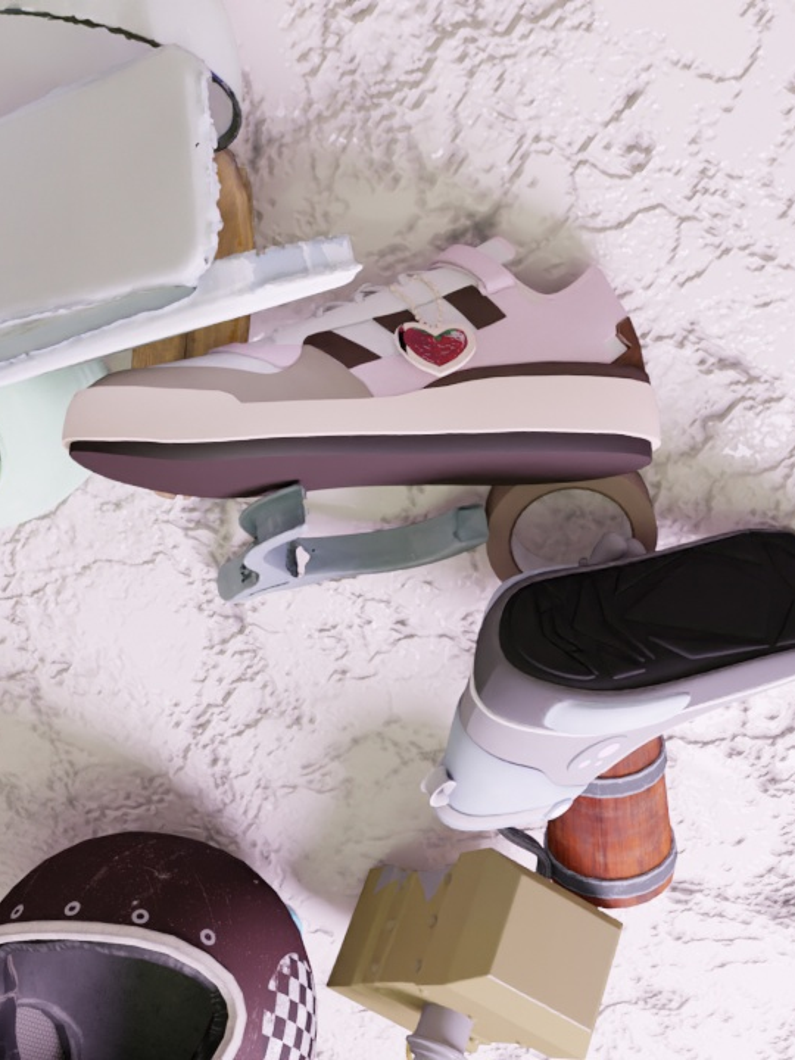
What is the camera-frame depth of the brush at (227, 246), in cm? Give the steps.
Edges: (230, 149), (136, 369)
True span parallel to the image plane ≈ 12.4 cm
Span in the image = √((230 − 136)² + (369 − 149)²) = 239 px
Focal length ≈ 1350 px
Distance = focal length × true span / span in the image = 1350 × 12.4 / 239 = 70.0 cm
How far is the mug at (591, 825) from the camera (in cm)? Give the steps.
Edges: (499, 834), (663, 738)
True span parallel to the image plane ≈ 11.5 cm
Span in the image = √((663 − 499)² + (834 − 738)²) = 190 px
Distance = focal length × true span / span in the image = 1350 × 11.5 / 190 = 81.7 cm
